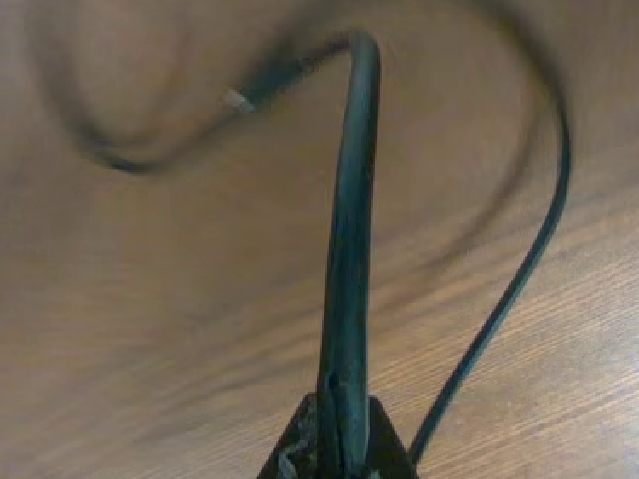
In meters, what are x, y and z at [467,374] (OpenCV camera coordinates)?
(0.072, 0.065, 0.266)

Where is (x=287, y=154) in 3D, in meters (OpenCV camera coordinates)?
(-0.016, -0.045, 0.292)

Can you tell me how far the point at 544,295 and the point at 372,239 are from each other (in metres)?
0.088

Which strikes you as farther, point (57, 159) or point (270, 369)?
point (57, 159)

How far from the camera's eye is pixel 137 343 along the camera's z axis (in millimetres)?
297

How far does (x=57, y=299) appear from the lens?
0.307 meters

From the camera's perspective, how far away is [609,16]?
0.882 feet

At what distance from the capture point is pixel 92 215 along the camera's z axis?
0.308 m

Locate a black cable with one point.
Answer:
(348,229)

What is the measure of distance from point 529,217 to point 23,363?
277 millimetres

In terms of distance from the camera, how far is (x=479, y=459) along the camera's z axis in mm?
262

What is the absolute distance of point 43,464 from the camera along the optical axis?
30.0cm

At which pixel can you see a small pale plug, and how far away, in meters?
(242, 99), 0.299 meters

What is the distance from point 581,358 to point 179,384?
201mm

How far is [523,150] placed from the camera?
0.271 meters

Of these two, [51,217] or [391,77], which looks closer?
[391,77]

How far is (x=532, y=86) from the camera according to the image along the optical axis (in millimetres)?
273

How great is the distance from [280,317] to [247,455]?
0.071 metres

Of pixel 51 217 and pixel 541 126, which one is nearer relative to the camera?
pixel 541 126
